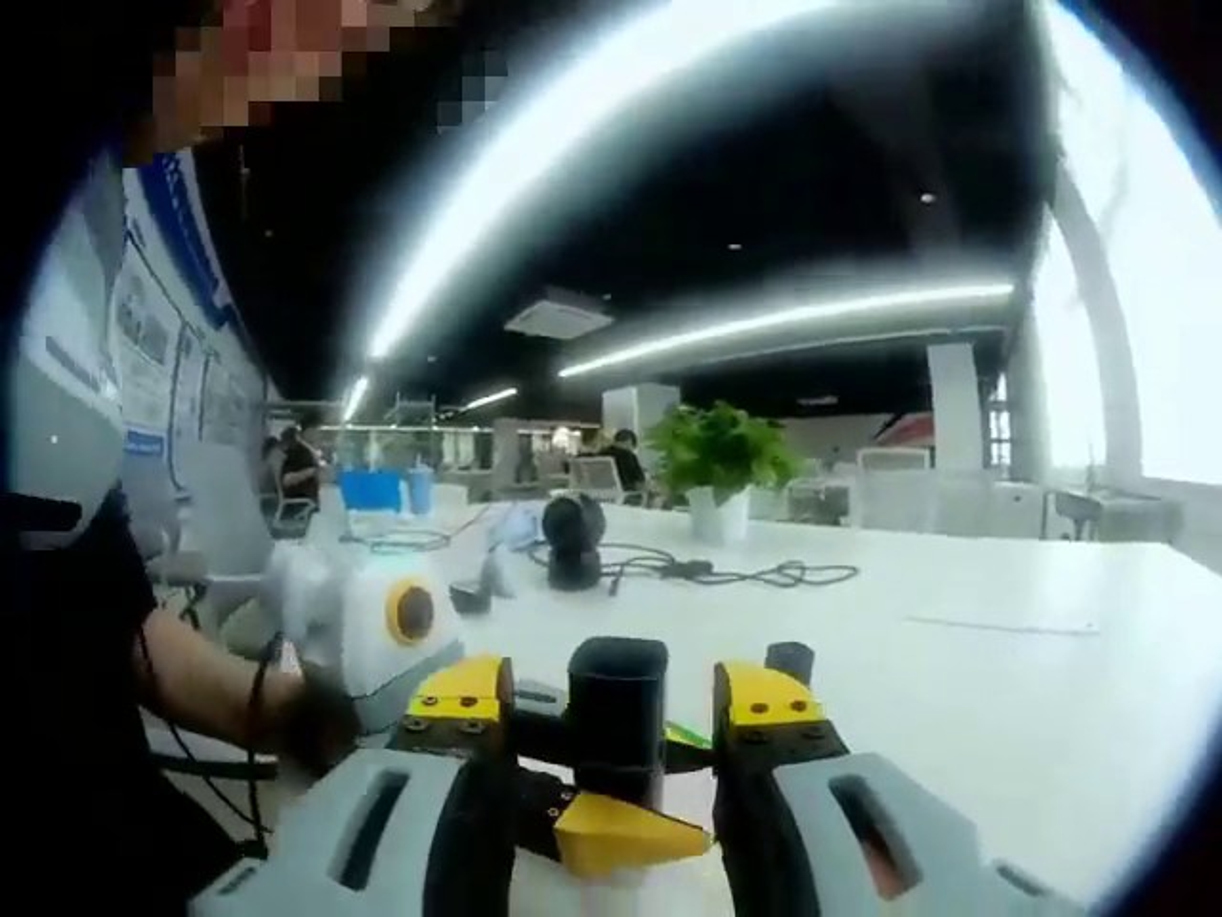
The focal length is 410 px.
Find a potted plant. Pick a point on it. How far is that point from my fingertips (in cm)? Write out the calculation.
Where the fingertips would meet: pixel (663, 636), depth ≈ 12.8 cm
Potted plant: pixel (718, 453), depth ≈ 82.2 cm
Forward = object depth - fingertip depth = 82.2 - 12.8 = 69.4 cm
Right of the fingertips ≈ 17.3 cm
Down from the fingertips ≈ -9.2 cm
Total distance = sqrt(forward^2 + right^2 + down^2) = sqrt(69.4^2 + 17.3^2 + (-9.2)^2) = 72.1 cm
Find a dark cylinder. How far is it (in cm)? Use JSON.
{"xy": [787, 658], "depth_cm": 19.3}
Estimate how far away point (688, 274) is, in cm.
320.1
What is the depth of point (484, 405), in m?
5.183
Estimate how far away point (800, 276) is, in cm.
304.2
